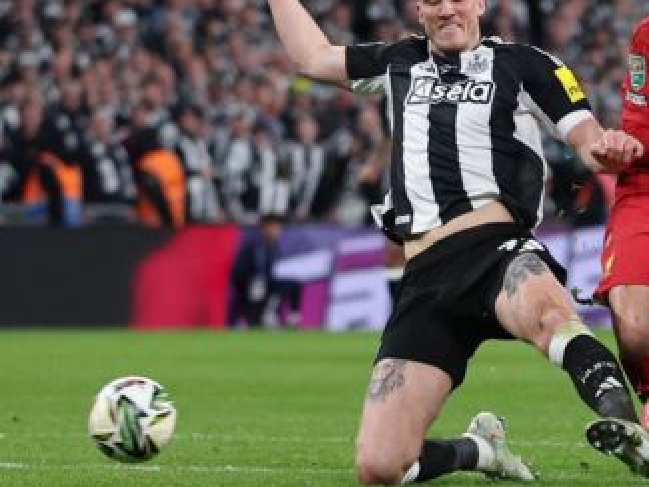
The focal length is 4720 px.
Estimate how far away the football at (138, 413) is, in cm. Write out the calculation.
Edge pixels: (87, 419), (177, 418)
Actual size ≈ 31.0 cm
Size in pixels = √((177 - 87)² + (419 - 418)²) = 90 px
Distance = focal length × actual size / size in pixels = 4720 × 31.0 / 90 = 1625.8 cm
